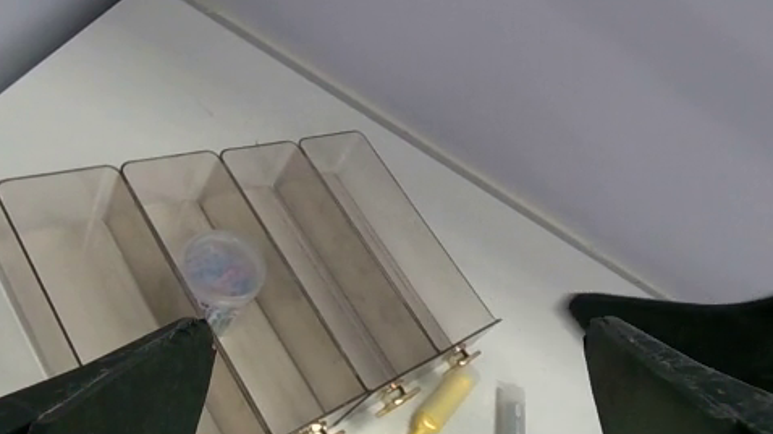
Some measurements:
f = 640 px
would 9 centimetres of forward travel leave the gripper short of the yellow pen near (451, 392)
Yes
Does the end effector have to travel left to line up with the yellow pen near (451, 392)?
No
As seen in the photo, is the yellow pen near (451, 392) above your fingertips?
No
